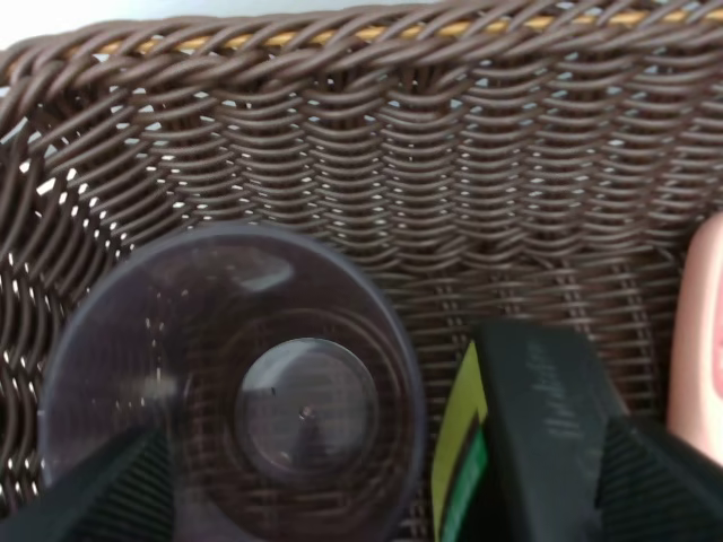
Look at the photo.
[INFO] the dark brown basket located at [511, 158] offset above or below gripper aim (wrist camera): 2.9 centimetres up.
[INFO] fingertip approach offset of the mauve cup: 8.6 centimetres.
[INFO] camera-to-dark brown basket distance: 19.9 centimetres.
[INFO] fingertip-to-dark brown basket lateral offset: 3.9 centimetres right.
[INFO] hand lateral shift for the mauve cup: 1.7 centimetres left.
